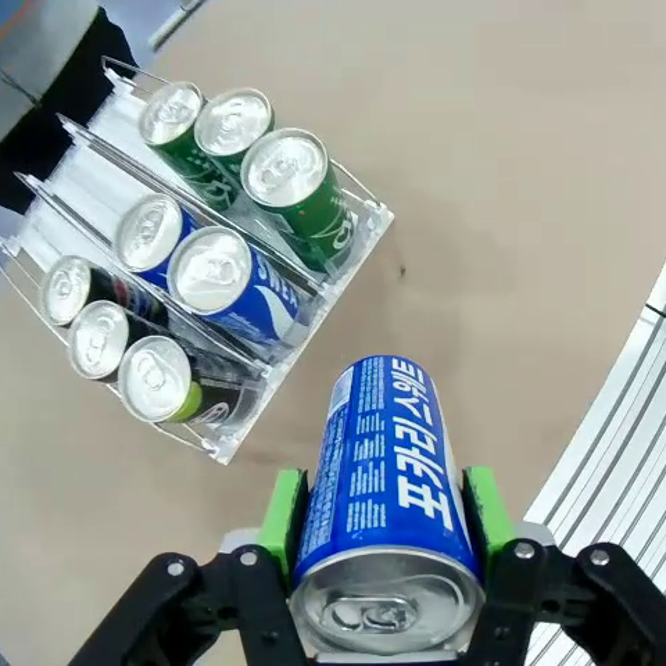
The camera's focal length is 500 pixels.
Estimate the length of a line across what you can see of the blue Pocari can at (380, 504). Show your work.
Real span ≈ 4.1 cm
Endpoints: (310, 499), (462, 510)
Span in pixels = sqrt((462 - 310)^2 + (510 - 499)^2) = 152 px
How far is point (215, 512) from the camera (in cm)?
38.4
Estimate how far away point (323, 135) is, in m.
0.434
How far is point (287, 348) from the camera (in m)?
0.380
